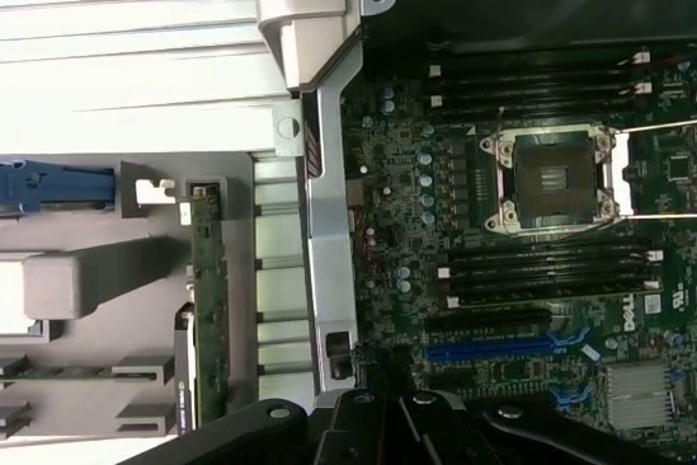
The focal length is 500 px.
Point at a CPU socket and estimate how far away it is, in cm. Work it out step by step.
Position in the image: (549, 169)
Opposite edges: (495, 183), (603, 176)
Size in the image = √((603 - 495)² + (183 - 176)²) = 108 px
Physical size ≈ 7.8 cm
Distance from the camera = focal length × physical size / size in the image = 500 × 7.8 / 108 = 36.1 cm
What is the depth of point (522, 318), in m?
0.352
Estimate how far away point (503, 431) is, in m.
0.098
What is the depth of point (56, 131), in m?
0.367
